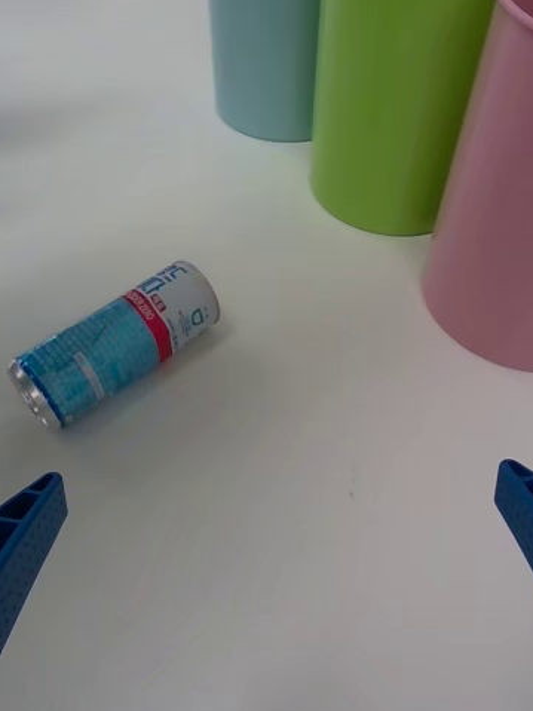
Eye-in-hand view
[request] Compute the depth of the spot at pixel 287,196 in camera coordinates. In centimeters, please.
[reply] I'd say 52.8 centimeters.
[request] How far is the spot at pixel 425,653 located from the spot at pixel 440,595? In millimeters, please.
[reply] roughly 31 millimeters
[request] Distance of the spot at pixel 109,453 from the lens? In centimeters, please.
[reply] It's about 36.4 centimeters away.
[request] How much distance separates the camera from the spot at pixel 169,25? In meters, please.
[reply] The spot at pixel 169,25 sits about 0.750 meters away.
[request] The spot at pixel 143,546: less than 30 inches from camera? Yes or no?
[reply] Yes.
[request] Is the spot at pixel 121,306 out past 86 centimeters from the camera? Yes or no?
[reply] No.
